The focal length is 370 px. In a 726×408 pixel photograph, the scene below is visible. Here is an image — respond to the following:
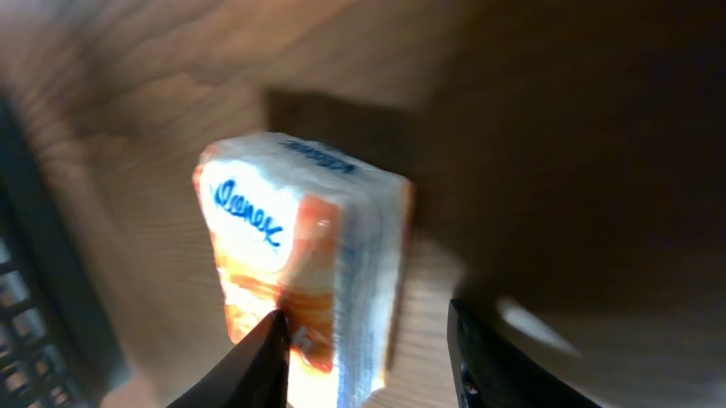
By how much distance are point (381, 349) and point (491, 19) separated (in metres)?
0.087

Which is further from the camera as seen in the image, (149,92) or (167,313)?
(167,313)

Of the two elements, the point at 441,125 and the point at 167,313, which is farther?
the point at 167,313

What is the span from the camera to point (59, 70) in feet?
0.720

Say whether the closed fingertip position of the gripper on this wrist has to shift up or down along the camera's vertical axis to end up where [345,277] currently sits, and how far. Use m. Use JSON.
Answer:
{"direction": "up", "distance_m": 0.019}

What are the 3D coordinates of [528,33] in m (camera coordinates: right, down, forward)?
(0.030, -0.030, 0.066)

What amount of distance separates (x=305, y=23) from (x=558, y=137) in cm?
6.7

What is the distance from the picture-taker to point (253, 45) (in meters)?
0.110

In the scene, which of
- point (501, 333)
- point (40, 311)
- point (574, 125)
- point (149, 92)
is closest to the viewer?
point (574, 125)

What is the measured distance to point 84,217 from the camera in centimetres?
29.2

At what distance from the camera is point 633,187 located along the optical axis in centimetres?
6.3

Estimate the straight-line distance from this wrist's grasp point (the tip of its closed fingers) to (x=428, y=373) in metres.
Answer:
0.029

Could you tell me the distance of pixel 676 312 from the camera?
0.214 ft

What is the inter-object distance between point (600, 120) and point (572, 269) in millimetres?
30

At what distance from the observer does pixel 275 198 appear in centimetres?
8.0

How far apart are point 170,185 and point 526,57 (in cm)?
16.4

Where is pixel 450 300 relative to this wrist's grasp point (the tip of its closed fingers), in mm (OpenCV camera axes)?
(23, -10, -2)

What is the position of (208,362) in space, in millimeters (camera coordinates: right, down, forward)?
(-92, 97, 221)

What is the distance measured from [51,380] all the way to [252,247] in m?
0.372

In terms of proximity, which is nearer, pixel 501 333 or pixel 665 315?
pixel 665 315

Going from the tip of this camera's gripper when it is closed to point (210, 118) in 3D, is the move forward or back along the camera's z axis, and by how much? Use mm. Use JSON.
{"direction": "forward", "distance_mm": 41}

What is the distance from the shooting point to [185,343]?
0.778 ft

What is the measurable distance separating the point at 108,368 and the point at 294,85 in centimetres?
40.3

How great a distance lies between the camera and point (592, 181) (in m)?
0.067

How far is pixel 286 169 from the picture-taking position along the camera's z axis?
0.276ft

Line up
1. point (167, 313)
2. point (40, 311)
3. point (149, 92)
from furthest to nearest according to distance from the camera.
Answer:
1. point (40, 311)
2. point (167, 313)
3. point (149, 92)

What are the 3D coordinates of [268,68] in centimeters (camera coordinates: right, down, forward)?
(-2.7, -4.0, 10.9)
